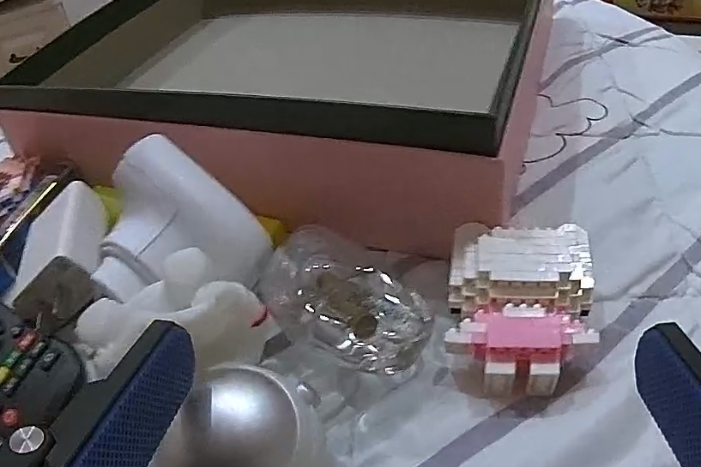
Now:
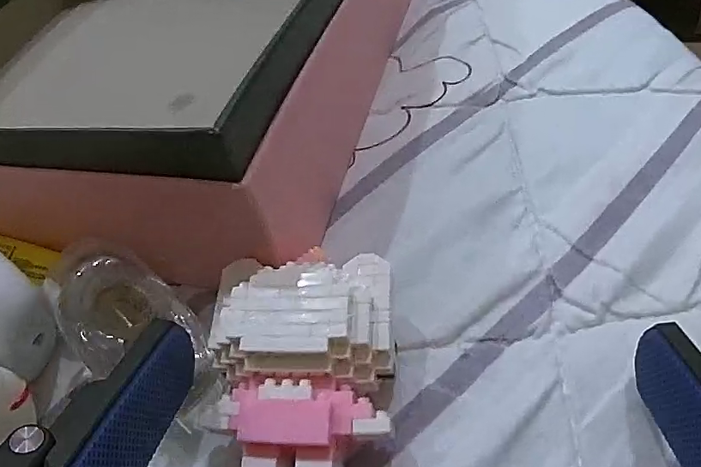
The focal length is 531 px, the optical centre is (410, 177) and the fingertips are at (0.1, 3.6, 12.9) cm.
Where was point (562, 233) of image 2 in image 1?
[689, 229]
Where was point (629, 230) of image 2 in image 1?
out of view
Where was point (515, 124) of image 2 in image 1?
[646, 153]
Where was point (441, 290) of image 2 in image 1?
[607, 262]
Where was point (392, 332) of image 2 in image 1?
[592, 277]
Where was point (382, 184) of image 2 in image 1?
[552, 187]
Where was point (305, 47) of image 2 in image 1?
[518, 69]
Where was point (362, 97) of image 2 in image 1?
[530, 121]
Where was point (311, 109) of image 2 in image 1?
[517, 118]
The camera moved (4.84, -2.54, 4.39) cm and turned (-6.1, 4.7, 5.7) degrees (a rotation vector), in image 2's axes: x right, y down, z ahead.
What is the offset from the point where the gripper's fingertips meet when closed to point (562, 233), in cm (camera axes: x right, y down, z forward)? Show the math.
Match in image 1: (689, 229)
Lens distortion: noticeable, but triangulation still works here
Corrected for the turn = (689, 229) rotated by (6.1, -4.7, -5.7) degrees = (636, 147)
Disparity in y = 147 - 233 = -86 px
Pixels from centre = 147 - 177 = -30 px
Depth = (focal length * move down - pixels from centre * move ahead) / disparity = (531 * (-2.54) - (-30) * 4.39) / (-86) = (-1348.74 - (-131.7)) / (-86) = -1217.04 / (-86) = 14.2 cm
Right of the camera = (x - centre x) * depth / focal length = (562 - 410) * 14.2 / 531 = 4.1 cm
Down from the camera = (y - centre y) * depth / focal length = (233 - 177) * 14.2 / 531 = 1.5 cm
Offset = (right, down, depth) - fingertips = (4.1, 1.5, 14.2) - (0.1, 3.6, 12.9) = (4.0, -2.1, 1.3) cm
Between the fingers? no
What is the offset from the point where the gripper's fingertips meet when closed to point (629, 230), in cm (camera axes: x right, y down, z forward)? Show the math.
Match in image 1: out of view, so can't triangulate
Depth by eye ~ 14.3 cm
Right of the camera ~ 6.3 cm
Down from the camera ~ 1.5 cm
Offset = (right, down, depth) - fingertips = (6.3, 1.5, 14.3) - (0.1, 3.6, 12.9) = (6.2, -2.1, 1.4) cm
Between the fingers? no
